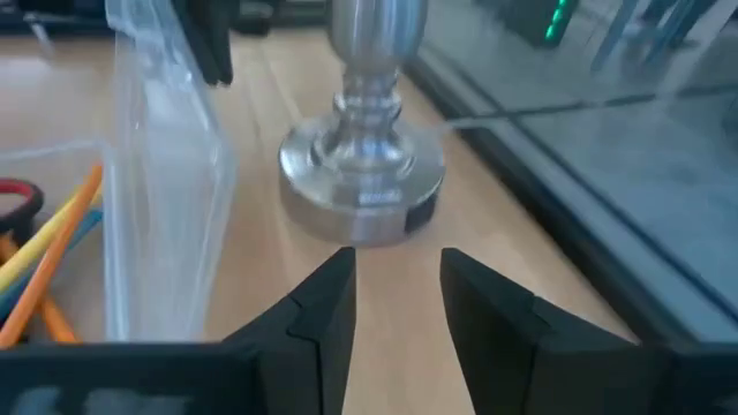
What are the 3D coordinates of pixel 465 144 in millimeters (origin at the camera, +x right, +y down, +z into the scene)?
(100, -67, 395)

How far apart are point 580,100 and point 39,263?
8.163 ft

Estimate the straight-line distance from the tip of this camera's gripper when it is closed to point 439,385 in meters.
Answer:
0.13

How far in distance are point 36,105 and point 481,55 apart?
8.169 ft

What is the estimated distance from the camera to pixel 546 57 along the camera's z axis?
2.42m

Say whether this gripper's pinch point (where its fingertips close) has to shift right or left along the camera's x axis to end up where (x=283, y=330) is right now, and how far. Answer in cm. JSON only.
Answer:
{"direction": "left", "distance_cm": 2.5}

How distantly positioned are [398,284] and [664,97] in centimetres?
280.2

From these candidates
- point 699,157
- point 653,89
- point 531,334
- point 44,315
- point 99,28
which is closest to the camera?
point 531,334

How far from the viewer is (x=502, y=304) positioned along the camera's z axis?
0.07m

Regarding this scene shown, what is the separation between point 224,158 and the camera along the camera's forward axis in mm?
331

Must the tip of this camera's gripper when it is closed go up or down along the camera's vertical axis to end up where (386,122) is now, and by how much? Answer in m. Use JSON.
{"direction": "up", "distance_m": 0.078}

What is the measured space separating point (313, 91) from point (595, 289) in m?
0.35

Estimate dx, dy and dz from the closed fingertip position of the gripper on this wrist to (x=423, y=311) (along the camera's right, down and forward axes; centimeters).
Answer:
(2.4, 4.8, 13.2)

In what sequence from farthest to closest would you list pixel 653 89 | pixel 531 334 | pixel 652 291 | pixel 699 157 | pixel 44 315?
pixel 653 89 > pixel 699 157 > pixel 652 291 > pixel 44 315 > pixel 531 334

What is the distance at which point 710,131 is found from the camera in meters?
2.09

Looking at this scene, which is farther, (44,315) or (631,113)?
(631,113)

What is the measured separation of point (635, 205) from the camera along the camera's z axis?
5.126 ft

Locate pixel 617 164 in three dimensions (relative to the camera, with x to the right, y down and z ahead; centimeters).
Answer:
(118.7, -21.0, 178.7)

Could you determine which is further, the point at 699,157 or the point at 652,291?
the point at 699,157

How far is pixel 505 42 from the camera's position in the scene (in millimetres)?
2490

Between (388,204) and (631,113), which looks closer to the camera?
(388,204)

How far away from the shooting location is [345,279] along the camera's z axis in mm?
83

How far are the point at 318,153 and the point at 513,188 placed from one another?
0.18 m

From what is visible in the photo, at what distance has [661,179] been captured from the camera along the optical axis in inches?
67.71

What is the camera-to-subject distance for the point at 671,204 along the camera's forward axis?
1590 mm

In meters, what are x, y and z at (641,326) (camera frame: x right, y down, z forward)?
(0.175, 0.077, 0.240)

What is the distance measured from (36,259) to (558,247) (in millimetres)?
351
